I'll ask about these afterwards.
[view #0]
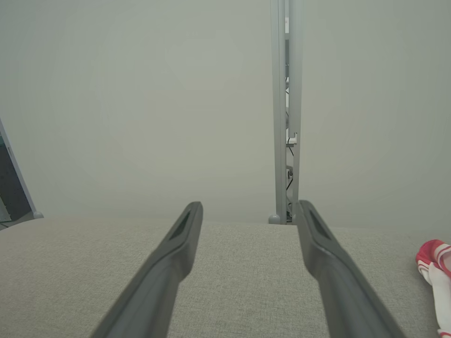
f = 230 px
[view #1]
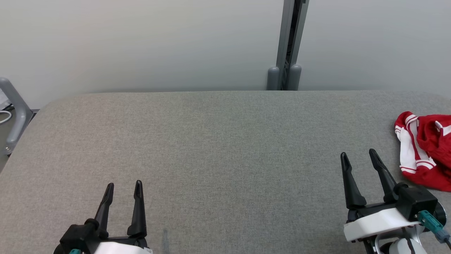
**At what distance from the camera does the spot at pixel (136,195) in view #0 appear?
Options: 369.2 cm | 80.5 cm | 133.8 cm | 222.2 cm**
80.5 cm

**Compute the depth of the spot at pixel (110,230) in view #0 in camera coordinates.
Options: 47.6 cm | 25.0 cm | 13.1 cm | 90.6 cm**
47.6 cm

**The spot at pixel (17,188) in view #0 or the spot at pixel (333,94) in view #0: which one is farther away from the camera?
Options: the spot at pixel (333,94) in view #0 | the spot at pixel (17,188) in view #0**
the spot at pixel (17,188) in view #0

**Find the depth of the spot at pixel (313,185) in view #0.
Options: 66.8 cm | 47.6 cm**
66.8 cm

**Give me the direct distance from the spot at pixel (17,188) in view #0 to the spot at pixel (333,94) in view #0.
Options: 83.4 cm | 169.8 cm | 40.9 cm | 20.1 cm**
169.8 cm

